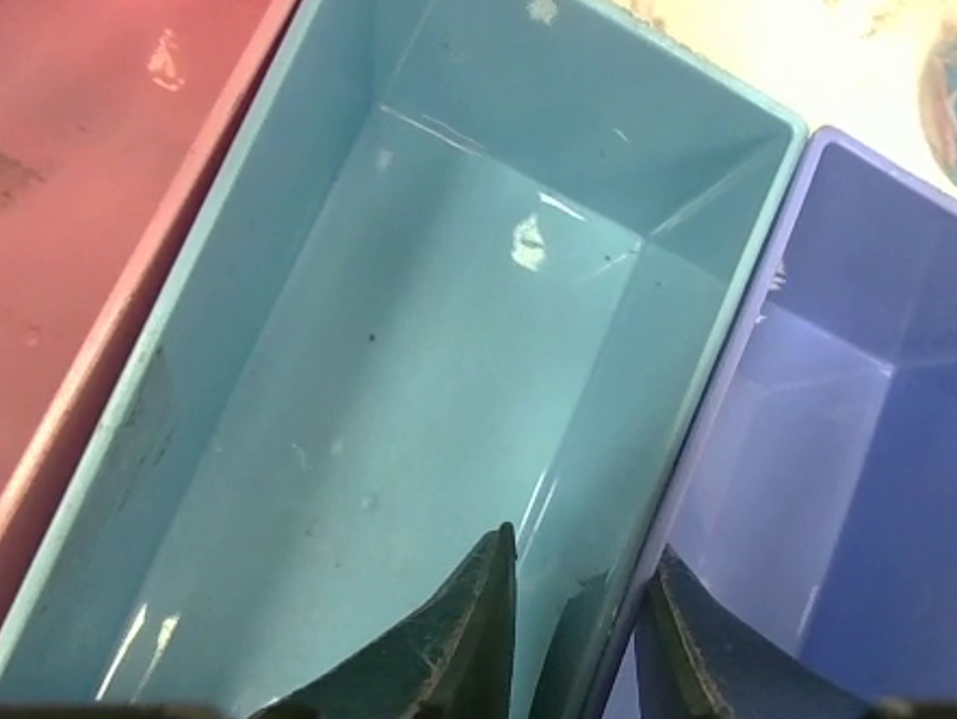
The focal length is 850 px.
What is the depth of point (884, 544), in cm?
19.4
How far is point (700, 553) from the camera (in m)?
0.20
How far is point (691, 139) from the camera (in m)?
0.16
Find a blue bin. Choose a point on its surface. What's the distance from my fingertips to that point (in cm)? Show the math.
Where the fingertips would meet: pixel (572, 551), depth ~ 14.9 cm
Blue bin: pixel (444, 312), depth ~ 18.6 cm
Forward = object depth - fingertip depth = 18.6 - 14.9 = 3.7 cm
Right of the fingertips ~ -2.8 cm
Down from the fingertips ~ -4.7 cm
Distance = sqrt(forward**2 + right**2 + down**2) = sqrt(3.7**2 + (-2.8)**2 + (-4.7)**2) = 6.6 cm
